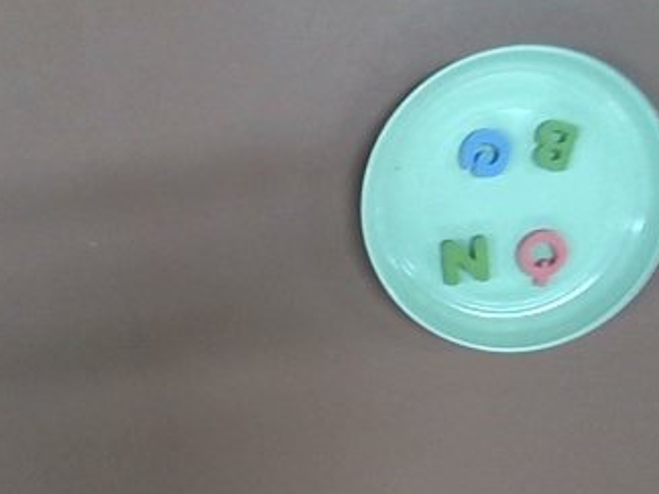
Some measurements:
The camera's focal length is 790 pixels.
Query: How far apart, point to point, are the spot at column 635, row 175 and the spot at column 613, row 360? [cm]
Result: about 13.1 centimeters
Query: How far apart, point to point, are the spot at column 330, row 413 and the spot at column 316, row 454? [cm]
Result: about 3.4 centimeters
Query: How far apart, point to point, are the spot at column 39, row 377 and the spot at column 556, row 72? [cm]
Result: about 41.3 centimeters
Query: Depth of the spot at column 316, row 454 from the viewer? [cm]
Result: about 57.4 centimeters
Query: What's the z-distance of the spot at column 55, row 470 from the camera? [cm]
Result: about 57.7 centimeters
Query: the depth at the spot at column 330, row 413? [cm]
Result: about 56.7 centimeters
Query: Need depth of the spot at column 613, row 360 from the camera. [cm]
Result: about 56.0 centimeters
